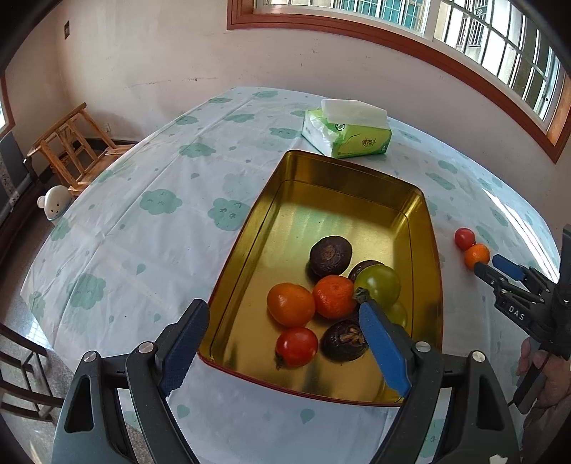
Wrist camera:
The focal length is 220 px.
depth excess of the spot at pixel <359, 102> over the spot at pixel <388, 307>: 14.1 centimetres
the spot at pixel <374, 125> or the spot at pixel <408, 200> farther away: the spot at pixel <374, 125>
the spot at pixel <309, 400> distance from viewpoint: 14.1 centimetres
